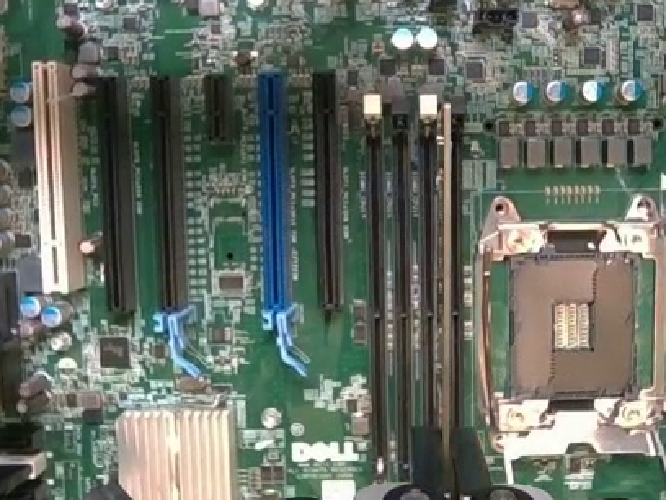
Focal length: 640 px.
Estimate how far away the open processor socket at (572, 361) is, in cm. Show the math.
True size ≈ 8.8 cm
Opposite edges: (572, 221), (572, 445)
Apparent size = 445 − 221 = 224 px
Distance from the camera = focal length × true size / apparent size = 640 × 8.8 / 224 = 25.1 cm
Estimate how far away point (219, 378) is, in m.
0.260
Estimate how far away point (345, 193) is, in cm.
25.6
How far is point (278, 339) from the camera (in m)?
0.244
